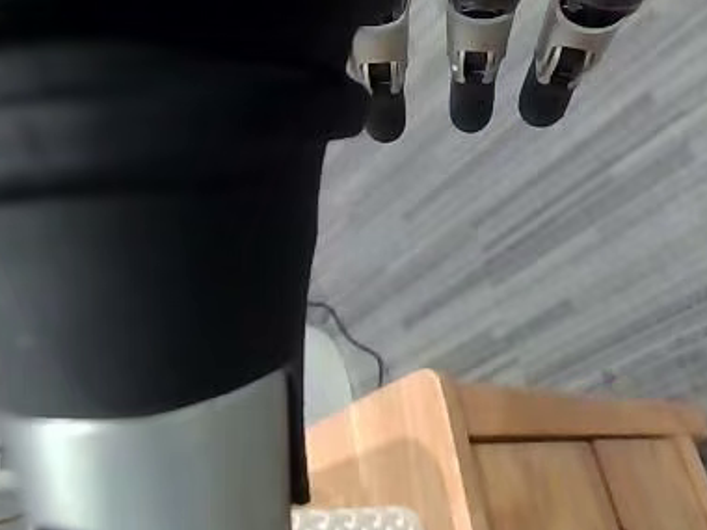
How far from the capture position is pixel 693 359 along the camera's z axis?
0.628 metres

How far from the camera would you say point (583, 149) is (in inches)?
30.88

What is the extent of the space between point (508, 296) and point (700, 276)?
271mm

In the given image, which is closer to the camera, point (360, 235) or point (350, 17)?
point (350, 17)

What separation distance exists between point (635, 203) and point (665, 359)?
20.5 centimetres

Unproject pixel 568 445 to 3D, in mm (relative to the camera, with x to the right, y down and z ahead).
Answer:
(159, 134, 411)

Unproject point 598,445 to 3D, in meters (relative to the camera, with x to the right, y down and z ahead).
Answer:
(0.195, 0.145, 0.442)

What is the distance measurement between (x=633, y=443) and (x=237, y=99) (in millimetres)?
523

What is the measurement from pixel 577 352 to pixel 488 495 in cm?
47.1

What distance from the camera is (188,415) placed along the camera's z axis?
0.278ft

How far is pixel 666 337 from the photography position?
2.143 feet

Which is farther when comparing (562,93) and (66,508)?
(562,93)

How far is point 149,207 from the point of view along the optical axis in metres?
0.069

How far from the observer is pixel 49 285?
0.074m

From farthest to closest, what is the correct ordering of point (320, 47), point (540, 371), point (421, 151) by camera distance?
point (421, 151), point (540, 371), point (320, 47)

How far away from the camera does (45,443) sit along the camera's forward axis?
85 millimetres

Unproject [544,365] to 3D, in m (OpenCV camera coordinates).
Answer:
(0.267, 0.141, 0.775)

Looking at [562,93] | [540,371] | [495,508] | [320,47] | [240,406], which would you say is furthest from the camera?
[540,371]

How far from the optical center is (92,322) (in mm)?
76

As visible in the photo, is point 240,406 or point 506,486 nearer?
point 240,406

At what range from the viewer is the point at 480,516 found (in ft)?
1.023

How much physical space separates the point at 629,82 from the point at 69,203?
32.77 inches

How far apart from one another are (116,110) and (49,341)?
33mm
